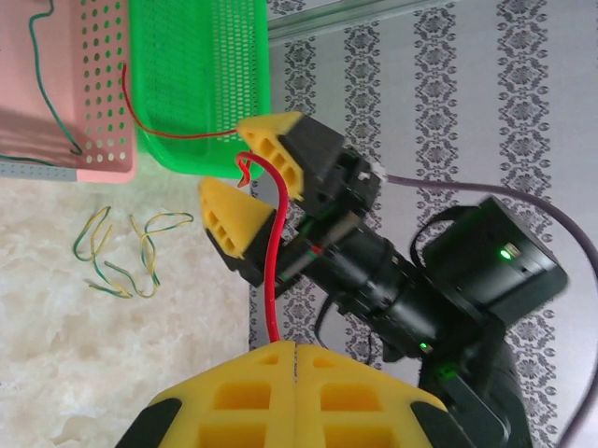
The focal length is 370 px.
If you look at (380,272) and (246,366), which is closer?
(246,366)

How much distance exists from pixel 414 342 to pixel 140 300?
35.6 cm

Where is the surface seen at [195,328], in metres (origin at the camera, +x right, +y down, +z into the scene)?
(-0.150, 0.156, 0.568)

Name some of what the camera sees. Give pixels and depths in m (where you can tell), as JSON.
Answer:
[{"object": "green basket", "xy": [206, 84], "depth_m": 0.584}, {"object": "red wire", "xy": [273, 270]}]

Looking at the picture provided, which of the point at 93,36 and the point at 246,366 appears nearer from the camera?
the point at 246,366

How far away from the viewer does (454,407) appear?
0.732 ft

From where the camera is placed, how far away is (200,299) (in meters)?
0.581

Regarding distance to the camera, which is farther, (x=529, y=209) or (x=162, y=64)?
(x=529, y=209)

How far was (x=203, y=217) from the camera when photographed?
276 millimetres

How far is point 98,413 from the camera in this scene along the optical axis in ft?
1.355

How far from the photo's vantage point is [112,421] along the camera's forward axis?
1.409 feet

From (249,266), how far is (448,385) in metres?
0.148

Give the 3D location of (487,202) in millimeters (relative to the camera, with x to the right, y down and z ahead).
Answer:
(122, -16, 229)

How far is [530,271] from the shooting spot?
215mm

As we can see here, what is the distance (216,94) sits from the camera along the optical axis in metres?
0.591

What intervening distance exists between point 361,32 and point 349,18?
0.035 m

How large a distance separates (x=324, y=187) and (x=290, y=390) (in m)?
0.155

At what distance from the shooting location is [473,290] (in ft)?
0.745
